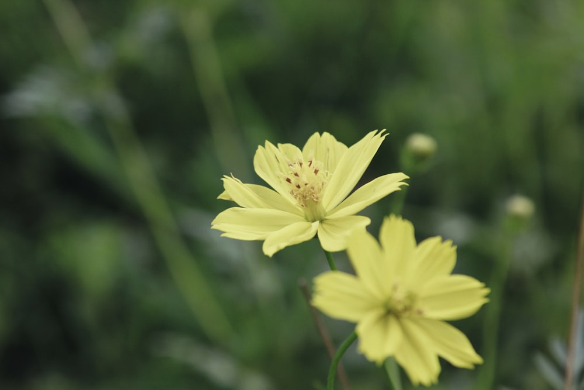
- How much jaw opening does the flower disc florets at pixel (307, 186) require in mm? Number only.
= 11
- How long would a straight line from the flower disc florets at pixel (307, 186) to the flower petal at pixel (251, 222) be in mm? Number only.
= 22
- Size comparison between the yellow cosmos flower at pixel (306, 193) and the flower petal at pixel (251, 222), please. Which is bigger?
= yellow cosmos flower
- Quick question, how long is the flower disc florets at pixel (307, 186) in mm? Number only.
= 18
